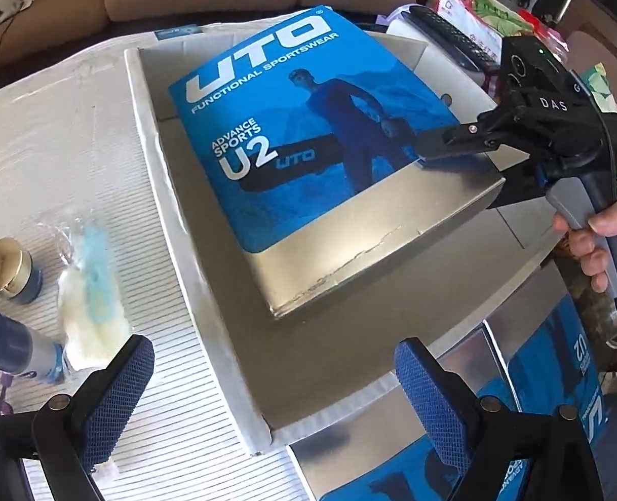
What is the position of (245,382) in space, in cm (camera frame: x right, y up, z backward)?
(-2.5, -5.5, -12.0)

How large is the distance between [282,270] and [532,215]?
36.0 cm

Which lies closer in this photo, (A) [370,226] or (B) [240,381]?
(B) [240,381]

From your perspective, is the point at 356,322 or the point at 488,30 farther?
the point at 488,30

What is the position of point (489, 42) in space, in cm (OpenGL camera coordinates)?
(30.5, 33.1, -36.0)

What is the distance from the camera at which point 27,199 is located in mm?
218

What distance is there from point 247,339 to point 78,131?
30.4cm

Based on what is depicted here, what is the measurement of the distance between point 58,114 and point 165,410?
374mm

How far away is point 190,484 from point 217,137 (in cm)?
24.8

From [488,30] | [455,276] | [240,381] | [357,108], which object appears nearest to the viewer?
[240,381]

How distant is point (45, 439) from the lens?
0.044 m

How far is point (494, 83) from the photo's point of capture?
421 mm

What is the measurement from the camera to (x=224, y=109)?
0.211 metres

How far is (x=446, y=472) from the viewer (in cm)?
15.1

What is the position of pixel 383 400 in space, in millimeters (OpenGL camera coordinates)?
(48, -92, -173)

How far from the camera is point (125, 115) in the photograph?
296 millimetres

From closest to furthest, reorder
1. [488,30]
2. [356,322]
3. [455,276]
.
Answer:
[356,322] < [455,276] < [488,30]

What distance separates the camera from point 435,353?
147 millimetres

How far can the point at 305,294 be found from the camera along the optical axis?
16.9 cm

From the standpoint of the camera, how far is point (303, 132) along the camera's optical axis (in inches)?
7.98

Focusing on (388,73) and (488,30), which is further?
(488,30)

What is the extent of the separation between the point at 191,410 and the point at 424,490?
167 millimetres

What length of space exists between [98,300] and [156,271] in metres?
0.064
